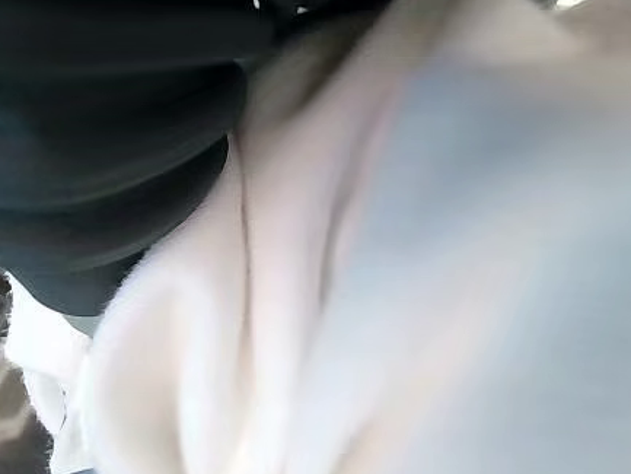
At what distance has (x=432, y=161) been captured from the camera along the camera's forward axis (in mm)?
99

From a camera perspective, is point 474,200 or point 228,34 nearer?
point 228,34

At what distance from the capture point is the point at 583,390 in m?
0.100

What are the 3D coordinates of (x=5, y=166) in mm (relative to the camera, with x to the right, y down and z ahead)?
(-41, -9, 63)

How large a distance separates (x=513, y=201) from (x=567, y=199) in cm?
1.1

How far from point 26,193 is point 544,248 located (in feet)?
0.313

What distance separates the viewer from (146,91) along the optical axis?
55 millimetres

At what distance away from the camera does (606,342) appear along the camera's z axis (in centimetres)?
9.9

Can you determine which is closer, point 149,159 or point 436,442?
point 149,159

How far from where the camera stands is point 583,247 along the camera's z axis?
98 millimetres

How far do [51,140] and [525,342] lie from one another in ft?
0.315

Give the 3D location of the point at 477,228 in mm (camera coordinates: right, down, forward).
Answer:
(35, -2, 99)

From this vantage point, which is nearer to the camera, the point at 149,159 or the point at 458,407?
the point at 149,159

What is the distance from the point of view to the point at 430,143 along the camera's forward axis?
0.088m

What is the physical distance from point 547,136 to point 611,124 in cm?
1.3

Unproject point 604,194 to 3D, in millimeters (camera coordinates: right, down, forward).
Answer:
(59, -9, 95)

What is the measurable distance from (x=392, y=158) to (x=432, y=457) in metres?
0.068

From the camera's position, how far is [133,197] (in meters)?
0.068

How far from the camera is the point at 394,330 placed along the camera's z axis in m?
0.100

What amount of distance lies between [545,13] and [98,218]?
0.080 metres

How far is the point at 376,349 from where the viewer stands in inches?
3.89
